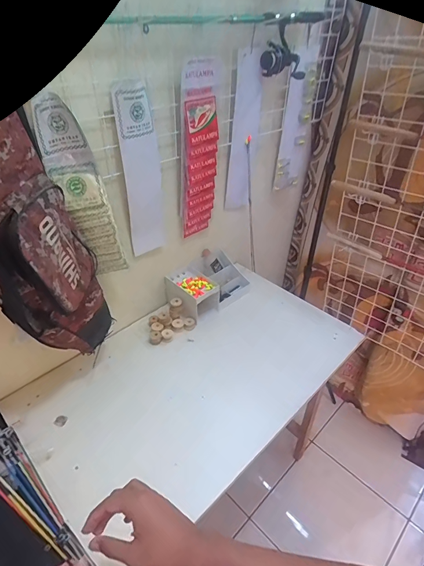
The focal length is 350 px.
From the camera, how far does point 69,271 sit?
0.634m

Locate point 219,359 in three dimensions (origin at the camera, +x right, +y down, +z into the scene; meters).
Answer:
(0.021, 0.204, 0.928)

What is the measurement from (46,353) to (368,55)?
1.051 metres

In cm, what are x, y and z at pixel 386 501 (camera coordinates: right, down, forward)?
(63.9, 80.0, 128.0)

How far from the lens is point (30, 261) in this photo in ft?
1.780

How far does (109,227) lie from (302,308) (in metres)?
0.597

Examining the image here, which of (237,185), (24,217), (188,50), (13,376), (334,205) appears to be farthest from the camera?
(334,205)

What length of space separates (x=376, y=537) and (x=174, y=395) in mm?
1059

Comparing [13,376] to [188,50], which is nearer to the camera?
[188,50]

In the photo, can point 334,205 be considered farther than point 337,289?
No

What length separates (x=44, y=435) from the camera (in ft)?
2.419

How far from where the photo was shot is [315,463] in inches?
55.01

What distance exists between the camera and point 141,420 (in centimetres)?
77.1

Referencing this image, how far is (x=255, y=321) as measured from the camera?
1001 mm

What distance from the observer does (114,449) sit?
0.730m

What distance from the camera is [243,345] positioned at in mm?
969

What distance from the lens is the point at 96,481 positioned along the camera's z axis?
2.222ft

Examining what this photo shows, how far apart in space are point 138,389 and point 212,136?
0.637 m

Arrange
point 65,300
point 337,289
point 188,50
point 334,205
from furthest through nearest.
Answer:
point 337,289 → point 334,205 → point 188,50 → point 65,300

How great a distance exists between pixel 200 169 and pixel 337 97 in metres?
0.525

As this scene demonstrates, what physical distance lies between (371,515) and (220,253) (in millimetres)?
1128

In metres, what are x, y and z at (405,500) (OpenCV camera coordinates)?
(0.719, 0.805, 1.297)
